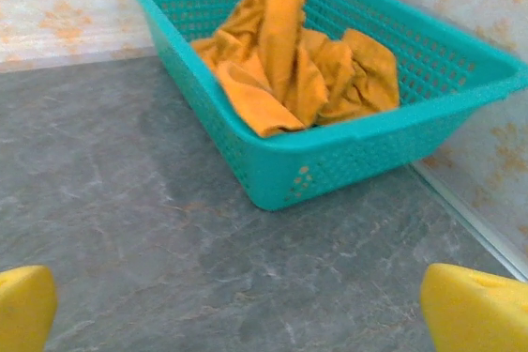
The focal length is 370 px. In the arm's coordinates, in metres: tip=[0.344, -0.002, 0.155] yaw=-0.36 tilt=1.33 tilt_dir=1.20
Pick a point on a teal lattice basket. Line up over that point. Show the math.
Teal lattice basket: at (451, 74)
Going straight down, the gripper lands: below the picture
Gap right in the picture ~ 0.199 m
Gap up in the picture ~ 0.247 m
Picture right, in the arm's axes = (cos(yaw), sin(yaw)) = (cos(-0.36), sin(-0.36)) = (0.936, -0.352)
Picture up, in the arm's axes = (-sin(yaw), cos(yaw)) = (0.352, 0.936)
Move = gap right * picture right + gap up * picture up = 0.199 * (0.936, -0.352) + 0.247 * (0.352, 0.936) = (0.273, 0.161) m
Target = tip + move = (0.344, -0.002) + (0.273, 0.161) = (0.617, 0.159) m
Length of the move = sqrt(0.273**2 + 0.161**2) = 0.317 m
Already lined up (within 0.02 m)? 0.317 >= 0.02, so no
